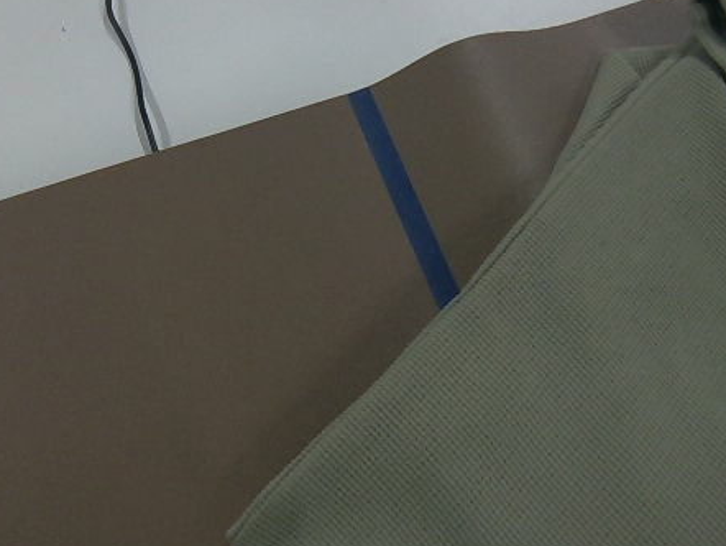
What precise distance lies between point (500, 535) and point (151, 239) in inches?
6.91

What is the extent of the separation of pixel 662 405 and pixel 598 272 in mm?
56

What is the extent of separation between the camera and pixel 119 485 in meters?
0.271

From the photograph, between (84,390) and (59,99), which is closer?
(84,390)

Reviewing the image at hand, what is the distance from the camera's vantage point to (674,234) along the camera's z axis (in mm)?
302

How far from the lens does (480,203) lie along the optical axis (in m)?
0.311

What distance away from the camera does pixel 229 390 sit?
28.4 centimetres

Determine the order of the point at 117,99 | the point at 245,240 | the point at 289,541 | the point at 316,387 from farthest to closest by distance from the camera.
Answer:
the point at 117,99, the point at 245,240, the point at 316,387, the point at 289,541

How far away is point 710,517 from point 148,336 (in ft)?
0.698

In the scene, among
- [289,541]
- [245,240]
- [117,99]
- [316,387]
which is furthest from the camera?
[117,99]

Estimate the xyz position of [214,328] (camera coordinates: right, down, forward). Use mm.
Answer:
(-57, 21, 294)

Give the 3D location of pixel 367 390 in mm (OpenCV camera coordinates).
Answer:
(2, 43, 281)

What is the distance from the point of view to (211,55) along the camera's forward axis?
47.5cm

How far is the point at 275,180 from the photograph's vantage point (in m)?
0.319

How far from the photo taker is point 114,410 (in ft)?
0.927

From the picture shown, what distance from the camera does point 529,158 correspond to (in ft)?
1.046

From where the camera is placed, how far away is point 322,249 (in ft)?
1.003

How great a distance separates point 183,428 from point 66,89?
276mm

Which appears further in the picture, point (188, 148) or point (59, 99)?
point (59, 99)

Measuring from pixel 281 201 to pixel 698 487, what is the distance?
0.190 metres

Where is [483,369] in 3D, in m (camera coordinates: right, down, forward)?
(0.045, 0.036, 0.282)

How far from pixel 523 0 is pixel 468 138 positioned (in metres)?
0.208
